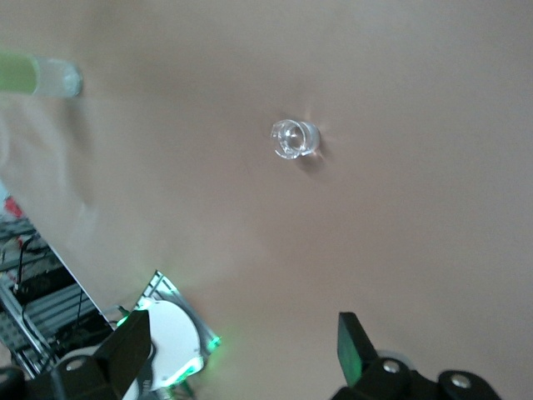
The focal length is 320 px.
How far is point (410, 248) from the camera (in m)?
0.422
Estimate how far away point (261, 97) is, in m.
0.478
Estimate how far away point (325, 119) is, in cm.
44.1
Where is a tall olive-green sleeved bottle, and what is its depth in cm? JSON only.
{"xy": [37, 75], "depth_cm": 59.4}
